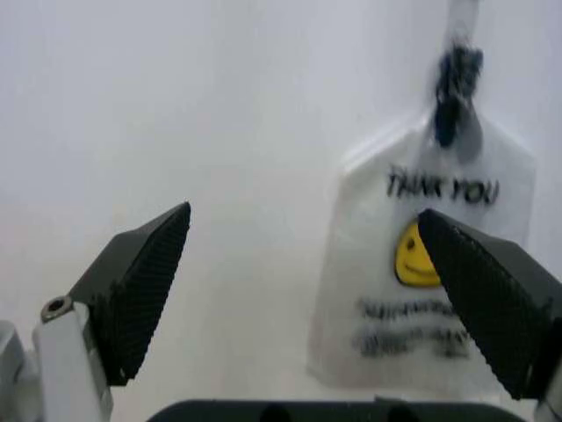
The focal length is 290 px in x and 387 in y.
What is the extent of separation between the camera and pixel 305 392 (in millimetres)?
479

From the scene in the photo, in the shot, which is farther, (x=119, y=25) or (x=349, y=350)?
(x=349, y=350)

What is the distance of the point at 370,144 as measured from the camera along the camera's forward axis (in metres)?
0.403

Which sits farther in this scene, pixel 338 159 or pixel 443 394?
pixel 443 394

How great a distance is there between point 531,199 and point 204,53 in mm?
507

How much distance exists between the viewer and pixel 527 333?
2.86 inches

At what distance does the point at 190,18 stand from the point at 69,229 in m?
0.270

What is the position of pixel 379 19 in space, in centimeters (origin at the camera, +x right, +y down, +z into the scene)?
(13.1, -19.1, 37.3)

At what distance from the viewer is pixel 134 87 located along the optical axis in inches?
14.19

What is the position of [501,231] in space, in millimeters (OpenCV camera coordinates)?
(338, 21, 432)

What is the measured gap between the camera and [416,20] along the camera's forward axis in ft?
1.238

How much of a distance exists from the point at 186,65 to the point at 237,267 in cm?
21.8

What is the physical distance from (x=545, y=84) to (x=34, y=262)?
75.3 cm

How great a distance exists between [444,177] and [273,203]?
25.6cm

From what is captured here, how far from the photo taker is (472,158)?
0.410m

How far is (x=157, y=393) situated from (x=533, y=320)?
50.1cm

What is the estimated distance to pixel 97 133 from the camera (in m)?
0.367

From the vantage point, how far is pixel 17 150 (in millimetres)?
362

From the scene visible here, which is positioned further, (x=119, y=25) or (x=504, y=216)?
(x=504, y=216)

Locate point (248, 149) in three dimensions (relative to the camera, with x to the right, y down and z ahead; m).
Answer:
(-0.043, -0.066, 0.390)

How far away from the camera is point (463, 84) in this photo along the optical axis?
15.08 inches
